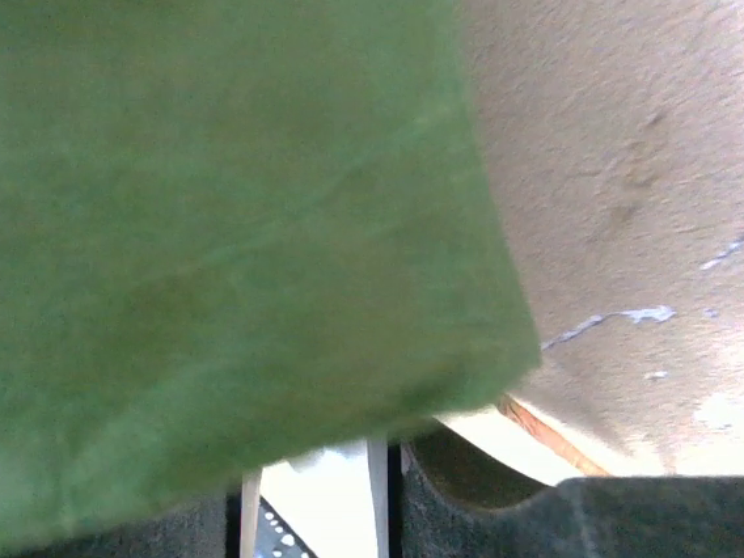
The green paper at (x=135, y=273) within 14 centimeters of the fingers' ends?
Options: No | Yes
Yes
